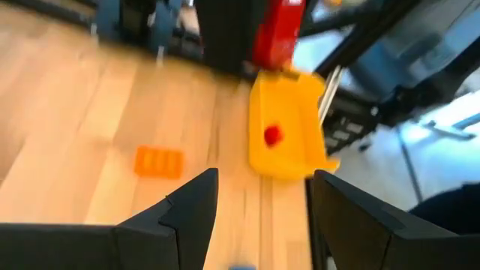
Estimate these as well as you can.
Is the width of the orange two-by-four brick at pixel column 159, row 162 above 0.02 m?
yes

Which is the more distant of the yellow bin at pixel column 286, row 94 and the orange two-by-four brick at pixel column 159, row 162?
the yellow bin

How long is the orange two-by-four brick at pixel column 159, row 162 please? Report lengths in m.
0.063 m

